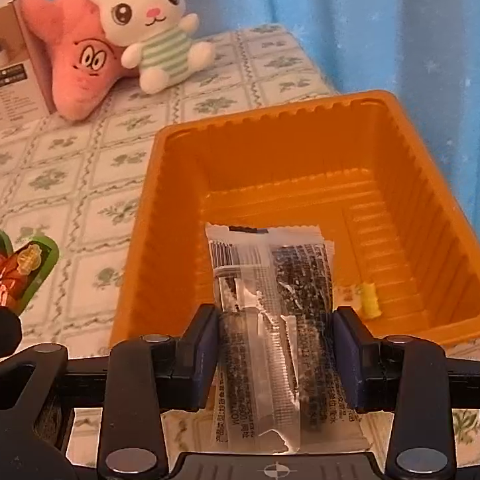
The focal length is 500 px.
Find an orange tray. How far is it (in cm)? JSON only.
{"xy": [349, 166], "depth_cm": 45.8}
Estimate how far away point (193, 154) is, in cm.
44.8
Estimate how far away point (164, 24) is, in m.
0.628
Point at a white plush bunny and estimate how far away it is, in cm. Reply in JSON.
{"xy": [142, 14], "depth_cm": 60.9}
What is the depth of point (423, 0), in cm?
82.2
